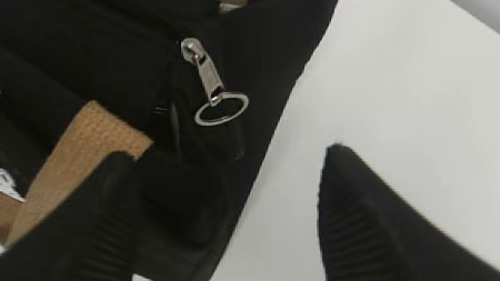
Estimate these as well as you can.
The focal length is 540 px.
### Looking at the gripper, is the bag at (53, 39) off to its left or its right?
Left.

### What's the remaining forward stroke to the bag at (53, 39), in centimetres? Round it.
9 centimetres.

